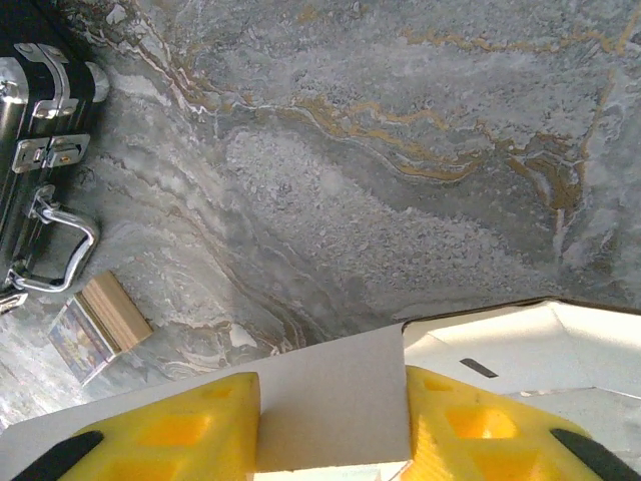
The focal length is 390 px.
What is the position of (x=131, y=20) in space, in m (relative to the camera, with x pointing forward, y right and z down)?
(0.215, -0.106, -0.122)

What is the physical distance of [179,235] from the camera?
0.253m

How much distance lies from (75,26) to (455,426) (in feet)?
0.955

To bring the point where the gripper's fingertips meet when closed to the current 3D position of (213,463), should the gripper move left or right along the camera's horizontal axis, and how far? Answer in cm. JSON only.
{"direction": "left", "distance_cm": 1.8}

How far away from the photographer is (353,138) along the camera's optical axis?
7.01 inches

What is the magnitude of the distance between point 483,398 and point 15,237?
0.330 meters

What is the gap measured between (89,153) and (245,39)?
15.4 cm

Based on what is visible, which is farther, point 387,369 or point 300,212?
point 300,212

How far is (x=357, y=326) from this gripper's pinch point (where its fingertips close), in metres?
0.120

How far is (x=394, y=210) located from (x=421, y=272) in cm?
3.2

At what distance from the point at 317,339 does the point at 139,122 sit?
0.169m

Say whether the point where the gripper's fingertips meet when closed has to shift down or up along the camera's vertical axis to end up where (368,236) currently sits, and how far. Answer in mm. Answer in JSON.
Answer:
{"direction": "up", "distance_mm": 37}

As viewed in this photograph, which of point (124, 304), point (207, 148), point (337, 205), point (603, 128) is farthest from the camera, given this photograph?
point (124, 304)

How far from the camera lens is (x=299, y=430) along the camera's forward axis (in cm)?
8.5

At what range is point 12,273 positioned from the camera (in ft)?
1.019

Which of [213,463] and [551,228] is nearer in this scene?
[213,463]

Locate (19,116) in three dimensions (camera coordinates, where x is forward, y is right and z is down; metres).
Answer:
(0.199, -0.156, -0.064)

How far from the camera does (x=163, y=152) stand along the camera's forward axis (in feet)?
0.774

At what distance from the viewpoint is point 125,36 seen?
22.0 centimetres

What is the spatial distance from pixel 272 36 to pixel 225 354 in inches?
7.88

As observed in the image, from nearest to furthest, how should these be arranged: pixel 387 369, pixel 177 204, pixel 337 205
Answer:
pixel 387 369, pixel 337 205, pixel 177 204

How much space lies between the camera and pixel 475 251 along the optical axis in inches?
6.64

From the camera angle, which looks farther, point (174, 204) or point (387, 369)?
point (174, 204)

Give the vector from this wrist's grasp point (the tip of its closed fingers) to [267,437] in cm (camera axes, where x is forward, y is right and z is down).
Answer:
(-0.7, -1.3, 0.8)

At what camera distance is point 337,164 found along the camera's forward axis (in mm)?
186

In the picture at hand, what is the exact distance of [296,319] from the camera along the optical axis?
23.0 centimetres

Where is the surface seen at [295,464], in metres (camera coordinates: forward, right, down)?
(0.080, -0.005, 0.046)
